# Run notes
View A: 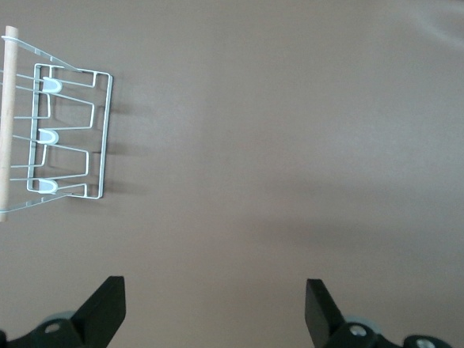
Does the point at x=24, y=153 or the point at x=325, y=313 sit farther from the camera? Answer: Of the point at x=24, y=153 and the point at x=325, y=313, the one sitting further away is the point at x=24, y=153.
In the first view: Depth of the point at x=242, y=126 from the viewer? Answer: The camera sees the point at x=242, y=126 at a depth of 56.1 cm.
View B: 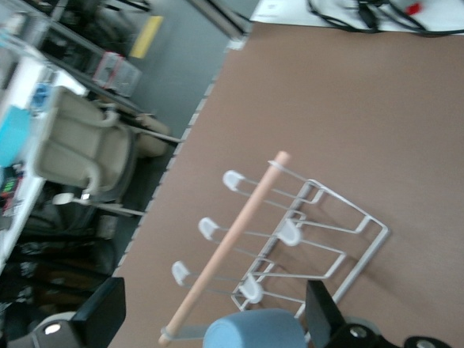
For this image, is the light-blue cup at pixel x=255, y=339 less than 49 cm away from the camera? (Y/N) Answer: Y
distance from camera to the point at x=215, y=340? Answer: The camera is separated from the point at x=215, y=340 by 29.7 cm.
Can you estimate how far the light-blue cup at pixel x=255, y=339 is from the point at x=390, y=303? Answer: The light-blue cup at pixel x=255, y=339 lies at a distance from the point at x=390, y=303 of about 16.4 cm.
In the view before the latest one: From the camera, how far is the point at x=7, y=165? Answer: The depth of the point at x=7, y=165 is 39.7 cm.
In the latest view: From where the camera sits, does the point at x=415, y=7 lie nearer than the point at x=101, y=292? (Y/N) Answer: N
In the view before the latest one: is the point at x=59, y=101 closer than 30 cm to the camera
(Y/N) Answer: N
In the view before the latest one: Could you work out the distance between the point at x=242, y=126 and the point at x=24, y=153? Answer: The vector from the point at x=242, y=126 to the point at x=24, y=153 has a length of 39.5 cm.
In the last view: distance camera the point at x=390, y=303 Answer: Along the camera's viewing axis, the point at x=390, y=303 is 33.8 cm out.
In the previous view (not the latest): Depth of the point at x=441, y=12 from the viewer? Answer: The point at x=441, y=12 has a depth from the camera of 55.5 cm.
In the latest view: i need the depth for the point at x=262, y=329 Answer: The point at x=262, y=329 is at a depth of 30.2 cm.
